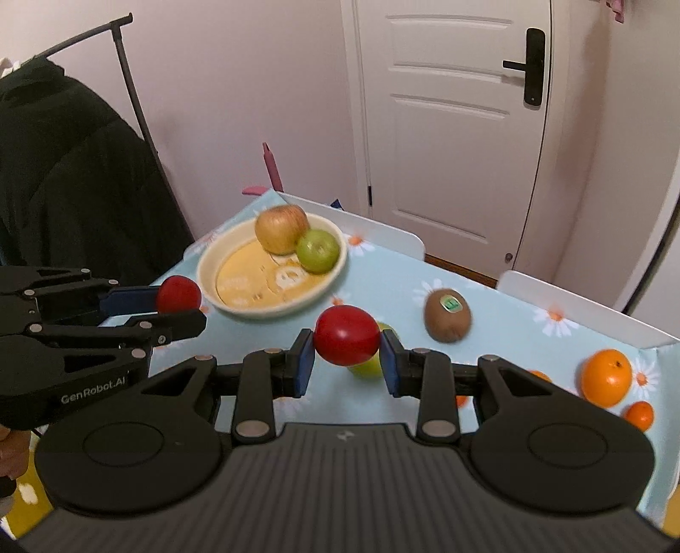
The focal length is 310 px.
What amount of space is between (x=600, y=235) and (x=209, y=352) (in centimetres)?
76.7

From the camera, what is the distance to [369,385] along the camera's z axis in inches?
11.35

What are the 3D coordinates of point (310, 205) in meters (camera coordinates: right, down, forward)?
(-0.051, -0.086, 0.488)

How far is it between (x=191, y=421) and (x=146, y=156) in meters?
0.76

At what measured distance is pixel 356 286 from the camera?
0.39m

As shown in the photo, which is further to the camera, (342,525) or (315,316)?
(315,316)

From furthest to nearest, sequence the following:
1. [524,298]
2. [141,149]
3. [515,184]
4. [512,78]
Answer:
[515,184], [512,78], [141,149], [524,298]

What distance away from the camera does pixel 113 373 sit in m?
0.10

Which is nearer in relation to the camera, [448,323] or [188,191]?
[448,323]

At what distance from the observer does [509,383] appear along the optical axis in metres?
0.08

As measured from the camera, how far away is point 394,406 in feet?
0.88

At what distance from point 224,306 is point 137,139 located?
1.810ft

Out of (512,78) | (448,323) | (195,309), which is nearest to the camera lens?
(195,309)

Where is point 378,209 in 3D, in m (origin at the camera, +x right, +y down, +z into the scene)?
(0.178, -0.264, 1.601)

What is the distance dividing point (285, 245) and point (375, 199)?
1.21 meters

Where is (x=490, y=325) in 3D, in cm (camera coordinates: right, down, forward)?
(16.3, 7.1, 32.1)

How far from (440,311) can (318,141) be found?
109.8 cm

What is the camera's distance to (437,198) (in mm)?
1339

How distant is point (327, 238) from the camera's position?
1.272ft

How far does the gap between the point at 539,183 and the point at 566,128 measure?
246 mm

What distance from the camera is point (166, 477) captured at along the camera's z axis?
0.04 m

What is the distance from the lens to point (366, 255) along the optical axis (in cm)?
43.3

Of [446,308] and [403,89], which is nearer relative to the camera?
[446,308]
